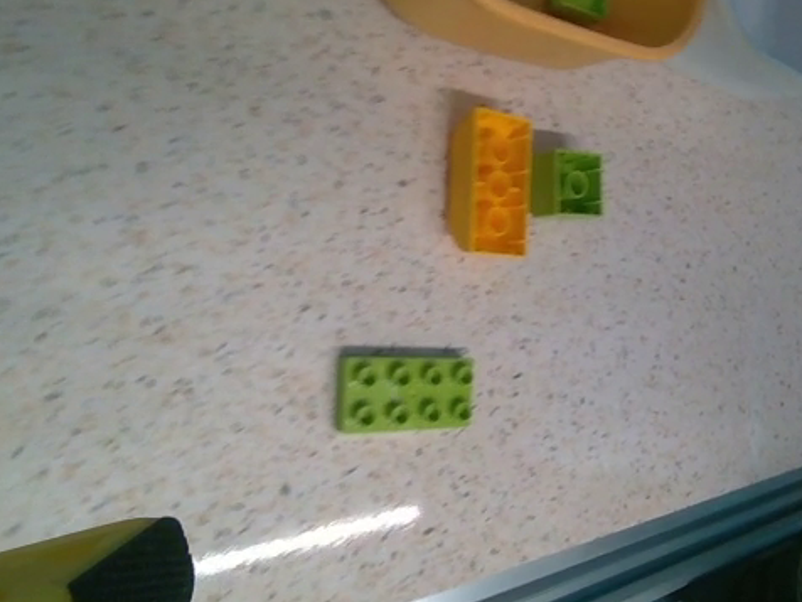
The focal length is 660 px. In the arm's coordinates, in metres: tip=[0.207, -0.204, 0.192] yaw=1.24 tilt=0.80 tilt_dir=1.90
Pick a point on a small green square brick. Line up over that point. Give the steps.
Small green square brick: at (565, 189)
Where the gripper would land: (183, 402)
Offset right in the picture ~ 0.168 m
Offset up in the picture ~ 0.090 m
Picture right, in the arm's axes = (cos(yaw), sin(yaw)) = (cos(1.24), sin(1.24)) = (0.325, 0.946)
Picture up, in the arm's axes = (-sin(yaw), cos(yaw)) = (-0.946, 0.325)
Move = offset right * picture right + offset up * picture up = 0.168 * (0.325, 0.946) + 0.090 * (-0.946, 0.325) = (-0.031, 0.188) m
Target = tip + move = (0.207, -0.204) + (-0.031, 0.188) = (0.176, -0.016) m
Length of the move = sqrt((-0.031)**2 + 0.188**2) = 0.191 m
Lined up to begin with (within 0.02 m)? 0.191 >= 0.02, so no
